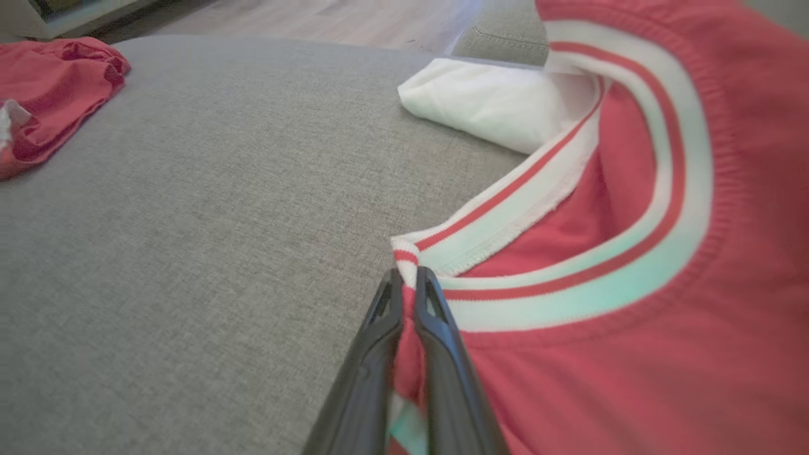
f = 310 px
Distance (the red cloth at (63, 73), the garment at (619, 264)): 37 cm
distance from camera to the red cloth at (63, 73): 21 cm
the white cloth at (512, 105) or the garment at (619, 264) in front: the garment
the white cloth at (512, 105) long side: 9 cm
